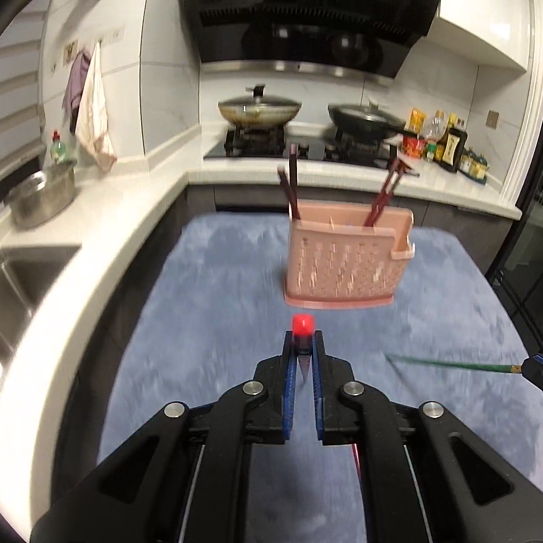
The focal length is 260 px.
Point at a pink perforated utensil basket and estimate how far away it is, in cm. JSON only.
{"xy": [343, 265], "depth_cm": 35.1}
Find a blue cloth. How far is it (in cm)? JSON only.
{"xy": [215, 315], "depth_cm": 36.8}
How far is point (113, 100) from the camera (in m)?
0.468
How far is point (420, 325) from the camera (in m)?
0.389
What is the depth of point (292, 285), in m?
0.383
